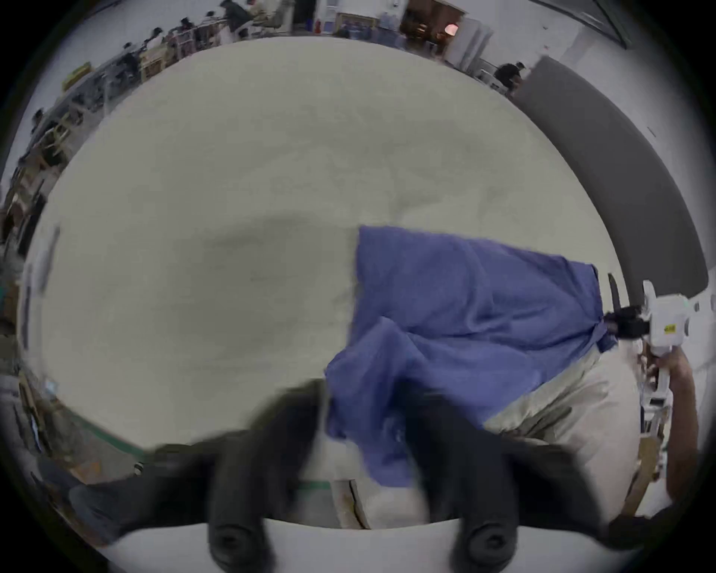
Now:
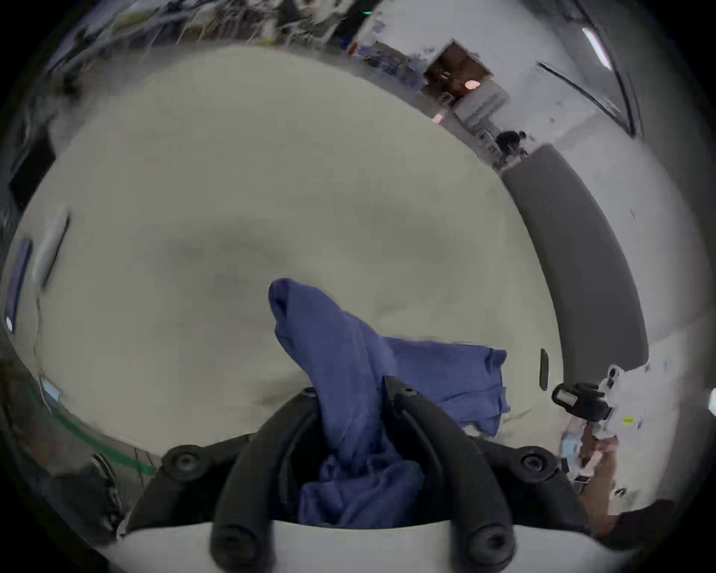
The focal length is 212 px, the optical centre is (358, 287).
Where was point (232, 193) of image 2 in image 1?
[204, 136]
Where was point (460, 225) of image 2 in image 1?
[487, 131]
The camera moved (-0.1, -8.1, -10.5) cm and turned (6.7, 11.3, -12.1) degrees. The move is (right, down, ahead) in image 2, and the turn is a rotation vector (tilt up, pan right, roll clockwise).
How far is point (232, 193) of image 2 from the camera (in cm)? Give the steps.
Same point in image 1: (204, 136)
Lens distortion: too large to triangulate
Depth by eye ≈ 28.1 cm
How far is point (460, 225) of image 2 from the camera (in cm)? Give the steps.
Same point in image 1: (487, 131)
Lens distortion: too large to triangulate
Depth by eye ≈ 56.6 cm
